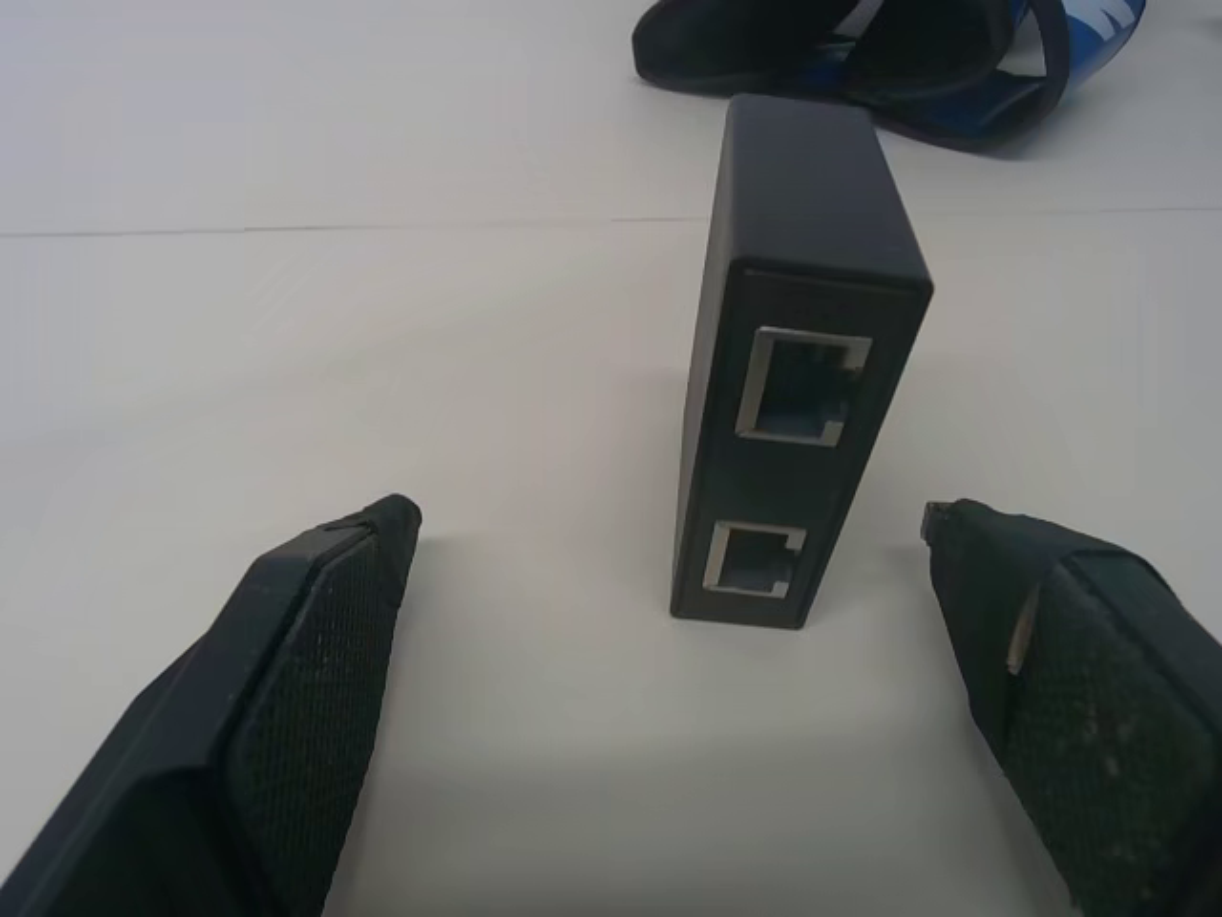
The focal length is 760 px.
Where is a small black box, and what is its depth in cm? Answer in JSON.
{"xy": [816, 291], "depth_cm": 7.0}
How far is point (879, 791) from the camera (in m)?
0.092
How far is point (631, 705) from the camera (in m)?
0.098
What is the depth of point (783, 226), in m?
0.074
